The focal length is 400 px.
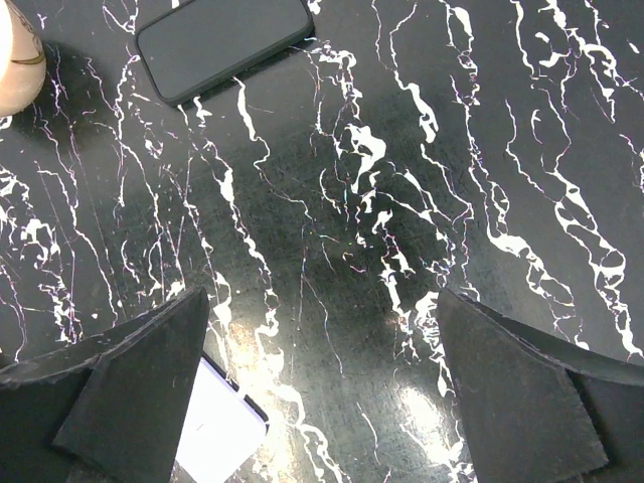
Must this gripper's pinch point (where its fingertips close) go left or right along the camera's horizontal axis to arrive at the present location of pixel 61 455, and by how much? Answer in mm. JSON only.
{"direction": "left", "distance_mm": 44}

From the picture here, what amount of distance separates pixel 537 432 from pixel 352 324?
0.825 ft

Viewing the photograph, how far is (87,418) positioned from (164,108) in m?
0.335

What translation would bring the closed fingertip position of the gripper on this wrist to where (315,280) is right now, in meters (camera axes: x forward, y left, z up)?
(0.183, 0.007, -0.010)

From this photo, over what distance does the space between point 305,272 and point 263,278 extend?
37 millimetres

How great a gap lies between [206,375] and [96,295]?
0.128 m

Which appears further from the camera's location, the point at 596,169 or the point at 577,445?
the point at 596,169

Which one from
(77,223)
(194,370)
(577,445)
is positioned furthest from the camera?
(77,223)

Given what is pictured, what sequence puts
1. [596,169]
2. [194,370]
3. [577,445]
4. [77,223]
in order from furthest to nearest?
[77,223], [596,169], [194,370], [577,445]

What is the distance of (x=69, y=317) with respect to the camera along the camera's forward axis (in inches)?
14.07

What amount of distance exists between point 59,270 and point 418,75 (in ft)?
1.191

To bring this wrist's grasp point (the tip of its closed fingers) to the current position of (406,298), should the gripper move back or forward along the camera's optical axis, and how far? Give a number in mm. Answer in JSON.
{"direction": "forward", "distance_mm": 174}

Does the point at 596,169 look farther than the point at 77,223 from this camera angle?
No

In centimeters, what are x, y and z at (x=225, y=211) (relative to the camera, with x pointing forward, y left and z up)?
(34.3, 8.7, 3.0)

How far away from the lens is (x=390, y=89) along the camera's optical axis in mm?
329

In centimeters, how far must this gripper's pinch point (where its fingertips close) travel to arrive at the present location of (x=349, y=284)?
18.2

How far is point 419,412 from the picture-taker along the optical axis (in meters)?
0.320

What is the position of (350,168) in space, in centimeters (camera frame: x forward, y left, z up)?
(33.2, -2.1, 6.5)

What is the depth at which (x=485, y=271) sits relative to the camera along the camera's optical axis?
1.039 ft

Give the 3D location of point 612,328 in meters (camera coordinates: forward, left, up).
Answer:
(0.304, -0.224, -0.065)

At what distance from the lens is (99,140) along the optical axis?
14.12 inches

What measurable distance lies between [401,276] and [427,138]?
11.6 cm

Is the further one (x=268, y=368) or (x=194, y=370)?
(x=268, y=368)

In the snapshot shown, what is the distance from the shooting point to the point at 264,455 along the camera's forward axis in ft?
1.095

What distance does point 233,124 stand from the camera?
1.129 ft

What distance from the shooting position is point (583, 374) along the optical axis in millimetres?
68

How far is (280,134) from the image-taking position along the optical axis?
339 mm
